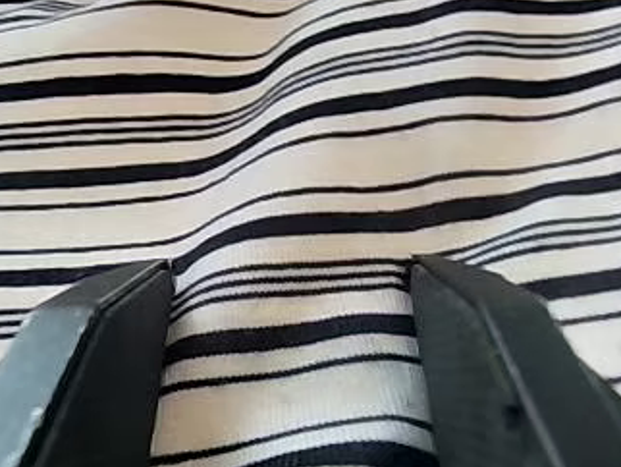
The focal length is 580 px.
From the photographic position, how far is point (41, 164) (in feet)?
0.414

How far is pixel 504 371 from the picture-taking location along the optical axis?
6.3 centimetres

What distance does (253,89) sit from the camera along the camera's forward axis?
0.135 meters

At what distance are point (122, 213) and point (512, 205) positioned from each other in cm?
7.7

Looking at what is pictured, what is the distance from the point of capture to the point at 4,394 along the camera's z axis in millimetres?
61

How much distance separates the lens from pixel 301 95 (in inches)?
5.01

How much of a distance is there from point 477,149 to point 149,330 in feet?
0.239

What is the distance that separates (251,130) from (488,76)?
52 mm

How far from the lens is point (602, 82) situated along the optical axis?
12.6cm

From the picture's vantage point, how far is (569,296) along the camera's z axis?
3.87 inches

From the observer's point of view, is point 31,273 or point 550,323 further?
point 31,273

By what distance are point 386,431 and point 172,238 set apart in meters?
0.055

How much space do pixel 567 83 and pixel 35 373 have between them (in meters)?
0.116

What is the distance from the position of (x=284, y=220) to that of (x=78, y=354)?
0.164ft

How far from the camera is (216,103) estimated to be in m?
0.136

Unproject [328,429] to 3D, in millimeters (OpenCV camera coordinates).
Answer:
(3, 29, 87)

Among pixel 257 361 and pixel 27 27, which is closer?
pixel 257 361

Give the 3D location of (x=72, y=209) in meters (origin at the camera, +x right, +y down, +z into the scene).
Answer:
(-0.049, -0.005, 0.120)

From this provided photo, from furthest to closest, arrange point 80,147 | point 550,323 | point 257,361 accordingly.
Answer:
point 80,147 → point 257,361 → point 550,323

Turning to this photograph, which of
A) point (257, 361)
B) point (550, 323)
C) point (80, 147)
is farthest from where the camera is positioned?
point (80, 147)

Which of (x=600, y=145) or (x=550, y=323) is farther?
(x=600, y=145)

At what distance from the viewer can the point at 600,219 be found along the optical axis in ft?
0.350

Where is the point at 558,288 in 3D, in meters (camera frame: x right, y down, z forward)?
(0.042, 0.009, 0.100)
